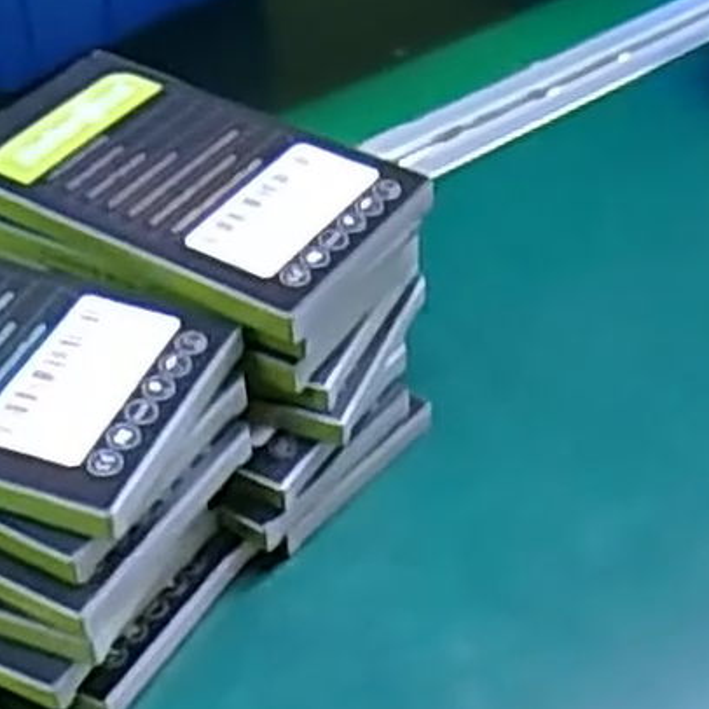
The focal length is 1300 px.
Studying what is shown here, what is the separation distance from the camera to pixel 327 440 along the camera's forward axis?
1.327 feet

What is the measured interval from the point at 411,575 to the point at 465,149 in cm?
24.6

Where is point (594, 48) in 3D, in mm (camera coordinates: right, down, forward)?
(123, -157, 667)

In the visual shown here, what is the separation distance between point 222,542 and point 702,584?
15.6cm

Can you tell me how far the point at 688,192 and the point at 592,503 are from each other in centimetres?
20.2

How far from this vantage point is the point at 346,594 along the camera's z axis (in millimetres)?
412

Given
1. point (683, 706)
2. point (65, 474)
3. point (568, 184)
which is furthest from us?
point (568, 184)

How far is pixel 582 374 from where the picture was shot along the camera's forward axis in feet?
1.616

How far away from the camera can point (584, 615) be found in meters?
0.407

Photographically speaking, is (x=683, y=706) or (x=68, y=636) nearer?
(x=68, y=636)

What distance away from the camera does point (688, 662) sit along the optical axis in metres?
0.390

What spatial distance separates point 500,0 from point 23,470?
58.4cm

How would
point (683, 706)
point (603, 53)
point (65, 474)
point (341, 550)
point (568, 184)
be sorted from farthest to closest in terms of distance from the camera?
point (603, 53)
point (568, 184)
point (341, 550)
point (683, 706)
point (65, 474)

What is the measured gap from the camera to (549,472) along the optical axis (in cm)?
45.3

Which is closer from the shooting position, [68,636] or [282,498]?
[68,636]

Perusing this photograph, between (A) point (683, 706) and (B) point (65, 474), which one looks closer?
(B) point (65, 474)

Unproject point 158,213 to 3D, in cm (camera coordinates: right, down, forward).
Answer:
(-5.8, -4.2, 39.5)

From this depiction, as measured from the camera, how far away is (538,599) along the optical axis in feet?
1.349

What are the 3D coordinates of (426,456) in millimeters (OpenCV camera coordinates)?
(25, 36, 452)

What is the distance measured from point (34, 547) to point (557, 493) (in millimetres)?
188

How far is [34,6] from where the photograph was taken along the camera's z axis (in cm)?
61.0

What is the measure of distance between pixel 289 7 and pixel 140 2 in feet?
0.676

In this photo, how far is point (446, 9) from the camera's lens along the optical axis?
840 mm
